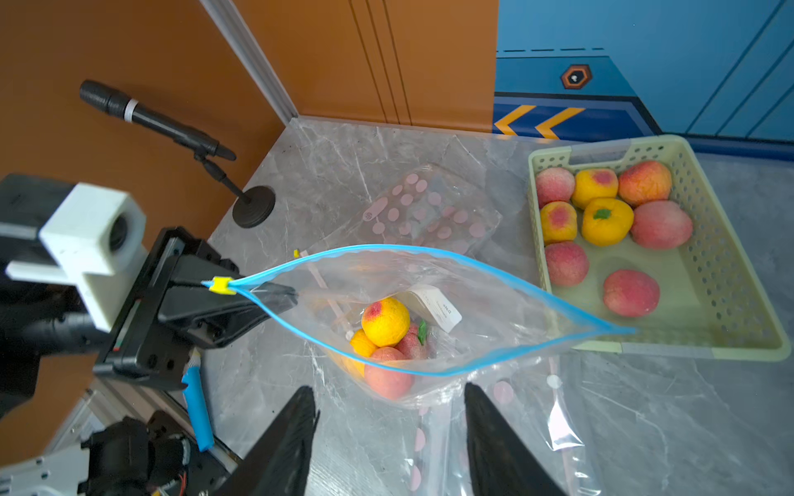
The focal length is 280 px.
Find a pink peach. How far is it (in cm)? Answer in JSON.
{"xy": [566, 261], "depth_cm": 39.2}
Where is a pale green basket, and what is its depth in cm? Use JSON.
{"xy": [712, 319], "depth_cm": 35.8}
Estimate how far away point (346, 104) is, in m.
0.761
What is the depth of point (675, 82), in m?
0.430
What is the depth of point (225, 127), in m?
0.723
